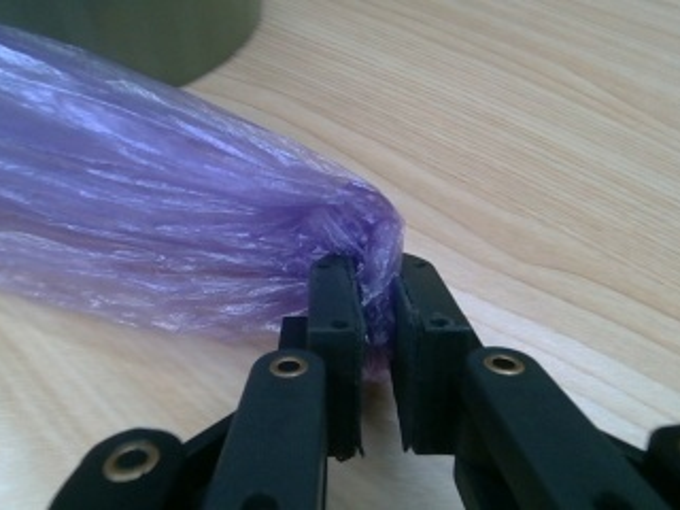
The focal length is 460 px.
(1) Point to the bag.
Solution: x=92, y=192
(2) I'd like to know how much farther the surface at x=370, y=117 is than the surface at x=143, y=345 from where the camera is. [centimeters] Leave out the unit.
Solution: 5.8
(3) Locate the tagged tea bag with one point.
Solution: Not found.
